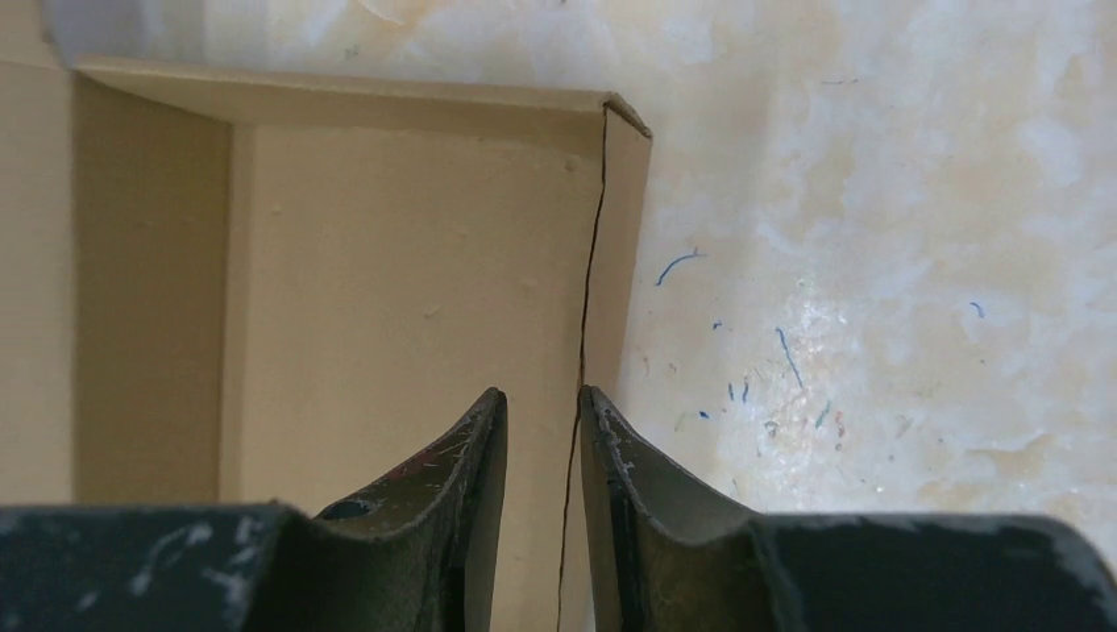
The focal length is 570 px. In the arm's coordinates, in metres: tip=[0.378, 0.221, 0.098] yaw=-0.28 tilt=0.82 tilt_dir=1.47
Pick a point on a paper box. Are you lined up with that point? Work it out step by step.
Paper box: pixel (397, 291)
Where the gripper would land if lowered straight down: (581, 360)
Error right in the picture ≈ -0.078 m
Error up in the picture ≈ 0.026 m
Picture right, in the arm's axes = (cos(yaw), sin(yaw)) = (cos(-0.28), sin(-0.28)) = (0.961, -0.276)
Picture up, in the arm's axes = (-sin(yaw), cos(yaw)) = (0.276, 0.961)
Move = error right × picture right + error up × picture up = -0.078 × (0.961, -0.276) + 0.026 × (0.276, 0.961) = (-0.068, 0.047) m
Goal = tip + move = (0.378, 0.221) + (-0.068, 0.047) = (0.310, 0.268) m
Distance to move = √((-0.068)² + 0.047²) = 0.083 m
Lined up (within 0.02 m)? 0.083 ≥ 0.02, so no
